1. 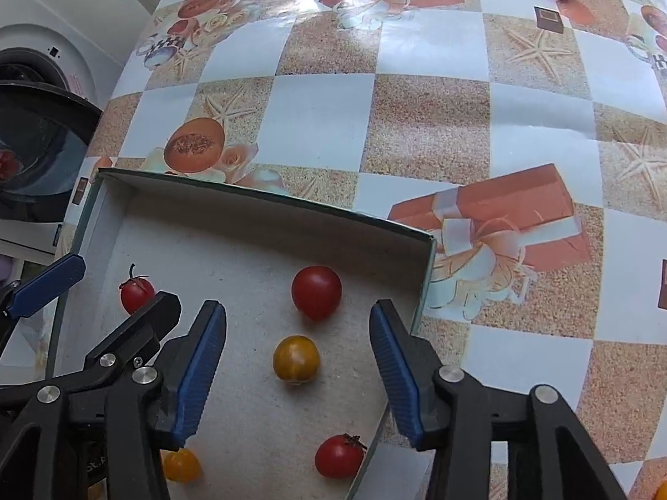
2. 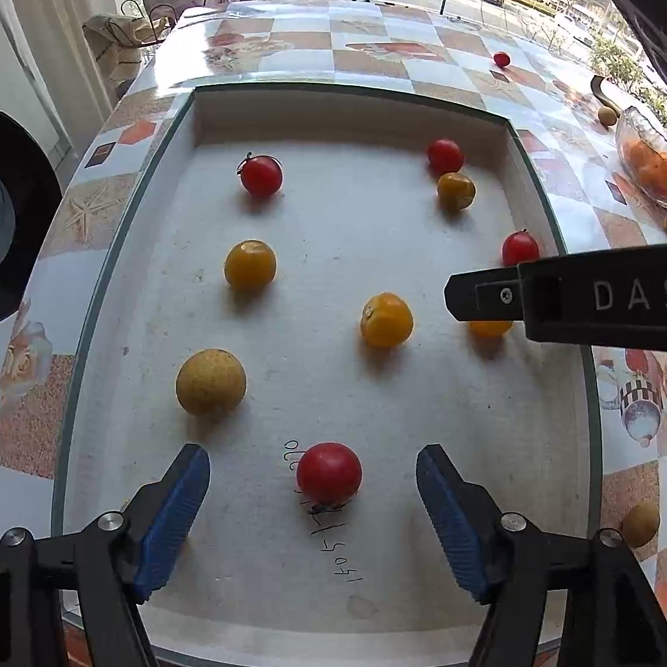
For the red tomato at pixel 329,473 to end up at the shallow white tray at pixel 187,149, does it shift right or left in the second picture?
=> left
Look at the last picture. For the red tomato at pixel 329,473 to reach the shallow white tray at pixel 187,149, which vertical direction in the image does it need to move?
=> up
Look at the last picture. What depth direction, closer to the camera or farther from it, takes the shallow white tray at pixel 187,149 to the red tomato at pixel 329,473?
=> closer
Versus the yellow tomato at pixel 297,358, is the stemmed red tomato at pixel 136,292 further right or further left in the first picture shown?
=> left
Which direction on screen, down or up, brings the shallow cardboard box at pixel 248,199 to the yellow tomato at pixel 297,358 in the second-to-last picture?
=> down
